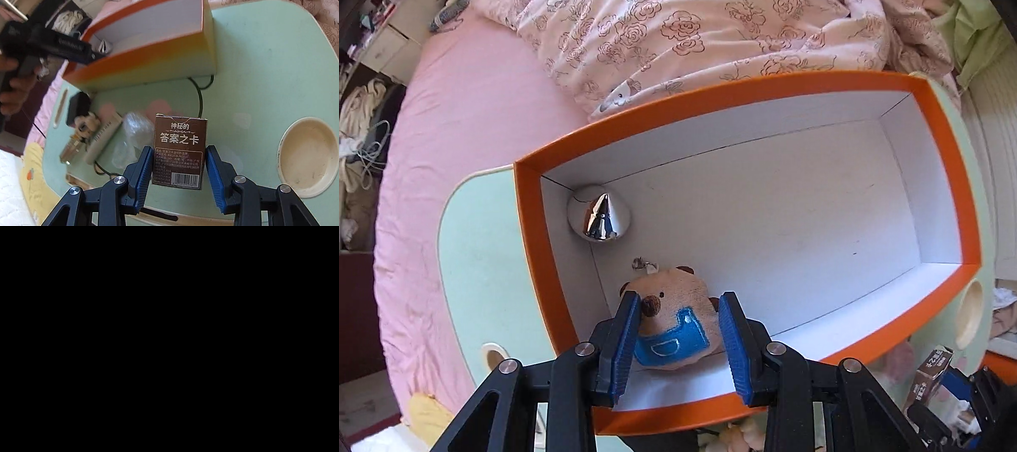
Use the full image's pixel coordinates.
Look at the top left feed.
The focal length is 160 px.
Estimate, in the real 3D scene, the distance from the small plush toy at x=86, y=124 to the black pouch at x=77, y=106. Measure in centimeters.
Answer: I'd say 5.3 centimeters.
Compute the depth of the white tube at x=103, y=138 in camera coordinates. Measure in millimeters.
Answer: Depth: 188 millimeters.
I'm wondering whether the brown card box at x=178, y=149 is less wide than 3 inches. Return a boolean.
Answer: true
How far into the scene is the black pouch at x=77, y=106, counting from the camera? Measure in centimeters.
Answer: The camera is 21.8 centimeters from the black pouch at x=77, y=106.
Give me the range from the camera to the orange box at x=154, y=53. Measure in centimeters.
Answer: Depth: 15.1 centimeters.
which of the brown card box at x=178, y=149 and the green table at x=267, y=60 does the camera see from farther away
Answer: Probably the green table.
